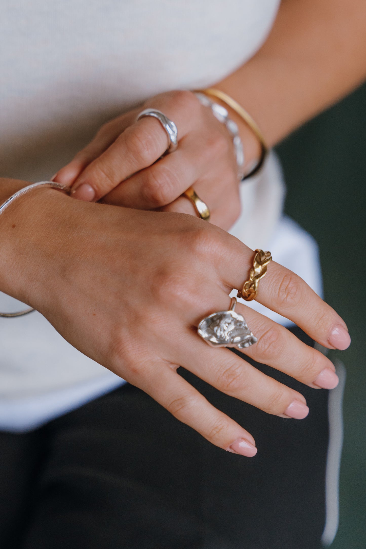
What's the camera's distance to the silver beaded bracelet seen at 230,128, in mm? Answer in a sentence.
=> The silver beaded bracelet seen at 230,128 has a depth from the camera of 328 mm.
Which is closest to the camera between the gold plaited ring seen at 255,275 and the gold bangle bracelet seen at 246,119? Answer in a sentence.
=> Comparing how far the gold plaited ring seen at 255,275 and the gold bangle bracelet seen at 246,119 are from the camera, the nearer is the gold plaited ring.
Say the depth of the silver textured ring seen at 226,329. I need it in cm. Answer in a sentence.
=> The silver textured ring seen at 226,329 has a depth from the camera of 23.4 cm.
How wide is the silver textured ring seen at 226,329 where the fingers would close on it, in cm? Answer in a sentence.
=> The span of the silver textured ring seen at 226,329 from edge to edge is 2.4 cm.
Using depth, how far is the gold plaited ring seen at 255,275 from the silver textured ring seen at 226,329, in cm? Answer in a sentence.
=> The 3D distance between the gold plaited ring seen at 255,275 and the silver textured ring seen at 226,329 comes to 2.7 cm.
